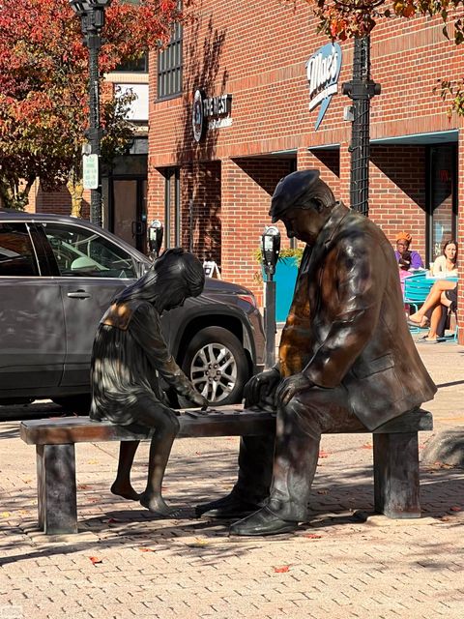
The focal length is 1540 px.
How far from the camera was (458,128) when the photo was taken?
63.5 feet

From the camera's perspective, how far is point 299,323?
8094 millimetres

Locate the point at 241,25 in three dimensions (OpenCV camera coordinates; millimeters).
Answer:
(167, -5163, 28109)

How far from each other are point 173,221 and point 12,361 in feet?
72.6

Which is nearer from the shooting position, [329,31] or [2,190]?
[329,31]

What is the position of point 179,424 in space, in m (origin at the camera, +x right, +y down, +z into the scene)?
(-0.27, 0.59, 8.02)

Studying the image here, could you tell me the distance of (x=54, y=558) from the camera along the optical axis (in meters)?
7.37

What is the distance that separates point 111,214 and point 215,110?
59.9 feet

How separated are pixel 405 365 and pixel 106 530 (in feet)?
5.83

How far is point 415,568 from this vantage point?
23.3 feet

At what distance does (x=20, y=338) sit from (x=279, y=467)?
483cm

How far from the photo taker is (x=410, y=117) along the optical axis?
20.7 m

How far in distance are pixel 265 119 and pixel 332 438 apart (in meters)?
15.6

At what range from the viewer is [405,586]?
6.74 m

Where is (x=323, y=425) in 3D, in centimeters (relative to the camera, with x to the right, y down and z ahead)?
(46, 58, 781)

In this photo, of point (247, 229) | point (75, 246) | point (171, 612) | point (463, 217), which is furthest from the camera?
point (247, 229)

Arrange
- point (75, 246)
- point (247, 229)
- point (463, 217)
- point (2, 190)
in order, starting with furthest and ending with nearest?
point (2, 190), point (247, 229), point (463, 217), point (75, 246)

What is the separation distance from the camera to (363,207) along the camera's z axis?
43.3 feet

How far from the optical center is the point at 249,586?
6.75 metres

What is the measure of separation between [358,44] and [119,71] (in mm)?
32934

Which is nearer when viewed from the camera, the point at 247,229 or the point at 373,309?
the point at 373,309

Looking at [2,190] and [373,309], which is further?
[2,190]

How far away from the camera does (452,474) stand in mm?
9859
